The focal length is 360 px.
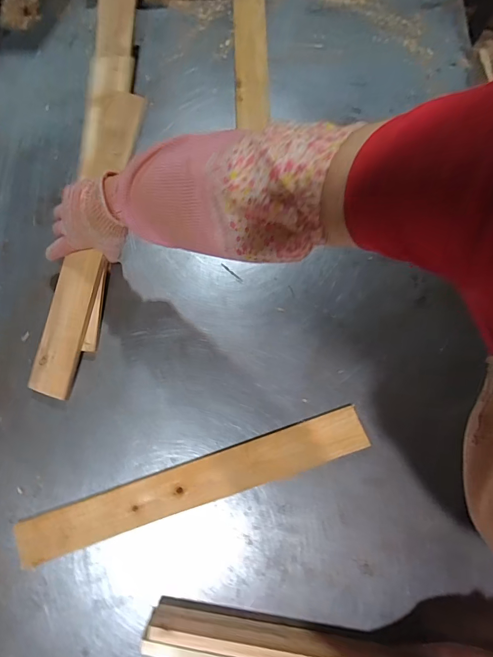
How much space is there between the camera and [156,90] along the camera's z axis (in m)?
0.705

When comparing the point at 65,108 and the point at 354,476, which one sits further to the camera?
the point at 65,108

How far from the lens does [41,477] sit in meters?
0.459

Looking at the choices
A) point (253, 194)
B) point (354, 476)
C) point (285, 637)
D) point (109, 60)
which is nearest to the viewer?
point (253, 194)

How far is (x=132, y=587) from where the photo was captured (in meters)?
0.430

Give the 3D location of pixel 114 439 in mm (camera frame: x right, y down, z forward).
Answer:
(-199, 168, 492)

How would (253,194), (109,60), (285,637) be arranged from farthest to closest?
(109,60)
(285,637)
(253,194)

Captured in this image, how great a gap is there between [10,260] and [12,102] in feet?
1.124

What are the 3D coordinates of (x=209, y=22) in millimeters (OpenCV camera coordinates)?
(-87, -592, 763)

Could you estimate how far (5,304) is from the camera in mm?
538

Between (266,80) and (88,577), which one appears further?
(266,80)

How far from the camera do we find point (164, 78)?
0.709 metres

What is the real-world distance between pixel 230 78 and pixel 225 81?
10 millimetres

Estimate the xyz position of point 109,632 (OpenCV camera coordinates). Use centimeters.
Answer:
(-18.0, 39.7, 40.7)

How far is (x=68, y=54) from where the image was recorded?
69.2cm

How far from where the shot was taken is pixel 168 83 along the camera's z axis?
0.709 meters

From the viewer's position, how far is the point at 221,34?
752mm

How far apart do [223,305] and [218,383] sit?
126mm

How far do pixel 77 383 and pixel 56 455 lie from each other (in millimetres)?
110

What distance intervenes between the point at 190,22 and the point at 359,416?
81.6 centimetres

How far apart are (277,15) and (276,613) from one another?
1.009 meters

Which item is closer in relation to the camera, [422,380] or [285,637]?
[285,637]

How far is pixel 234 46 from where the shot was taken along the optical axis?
742 mm
